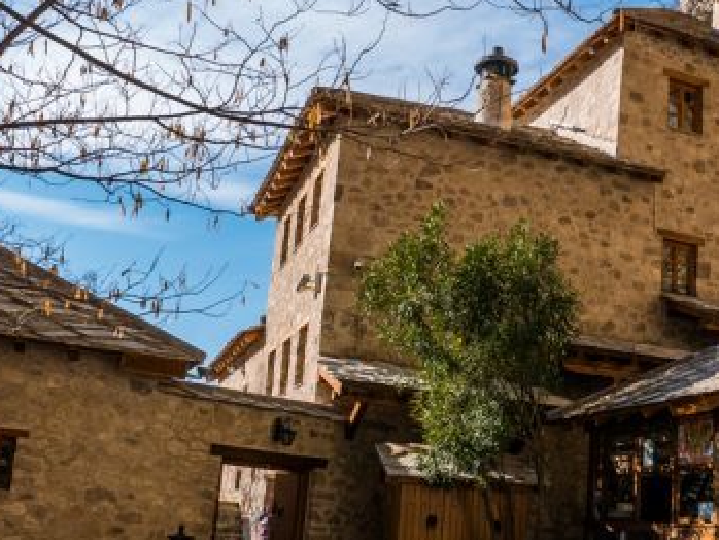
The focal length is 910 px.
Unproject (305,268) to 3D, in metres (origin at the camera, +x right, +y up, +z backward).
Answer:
(-0.93, 0.00, -16.60)

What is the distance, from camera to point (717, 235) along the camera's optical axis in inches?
678

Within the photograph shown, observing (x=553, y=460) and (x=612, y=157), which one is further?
(x=612, y=157)

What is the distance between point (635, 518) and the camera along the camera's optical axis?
12.1 metres

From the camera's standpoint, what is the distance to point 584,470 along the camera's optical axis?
1430cm

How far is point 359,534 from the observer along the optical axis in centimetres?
1332

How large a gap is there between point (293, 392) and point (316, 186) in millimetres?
3779

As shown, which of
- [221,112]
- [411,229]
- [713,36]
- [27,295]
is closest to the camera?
[221,112]

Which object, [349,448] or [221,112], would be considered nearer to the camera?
[221,112]

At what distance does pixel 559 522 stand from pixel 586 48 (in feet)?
31.4

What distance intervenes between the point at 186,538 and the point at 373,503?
3.00 m

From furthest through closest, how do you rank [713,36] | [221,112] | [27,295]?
[713,36]
[27,295]
[221,112]

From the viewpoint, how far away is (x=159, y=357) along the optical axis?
12271mm

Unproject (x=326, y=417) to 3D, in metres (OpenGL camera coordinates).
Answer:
(-0.47, -2.17, -13.37)

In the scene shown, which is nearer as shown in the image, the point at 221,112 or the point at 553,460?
the point at 221,112

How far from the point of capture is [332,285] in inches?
578

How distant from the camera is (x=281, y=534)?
50.2ft

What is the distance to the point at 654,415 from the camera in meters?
12.0

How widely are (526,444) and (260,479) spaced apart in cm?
701

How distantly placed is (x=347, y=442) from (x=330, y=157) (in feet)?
16.4

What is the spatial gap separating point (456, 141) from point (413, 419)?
16.8 ft

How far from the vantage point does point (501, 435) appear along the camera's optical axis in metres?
11.4

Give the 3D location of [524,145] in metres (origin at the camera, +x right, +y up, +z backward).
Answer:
(2.92, 2.19, -16.07)
